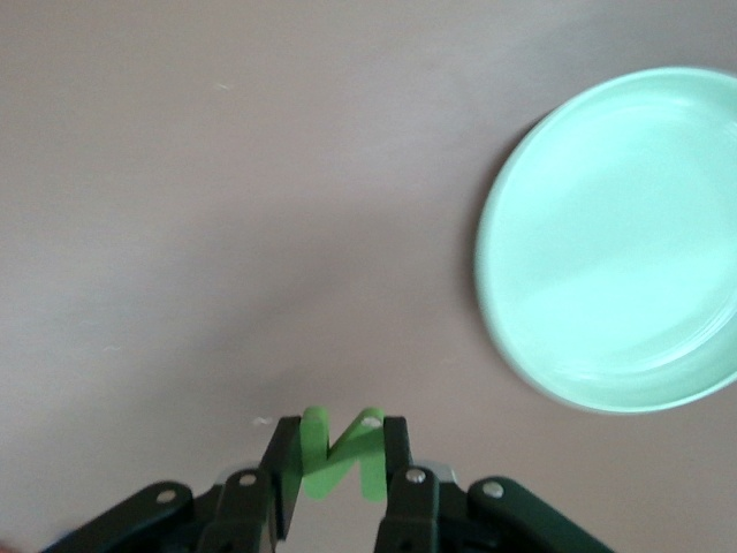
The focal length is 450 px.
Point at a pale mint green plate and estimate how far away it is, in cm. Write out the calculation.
Pixel: (607, 244)
Edges: (606, 82), (606, 410)
Size in the image = 410 - 82 = 328 px
Actual size: about 19.6 cm
Distance from the camera = focal length * actual size / size in the image = 450 * 19.6 / 328 = 26.9 cm
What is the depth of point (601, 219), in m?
0.274
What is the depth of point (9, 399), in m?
0.294
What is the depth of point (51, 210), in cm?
26.9
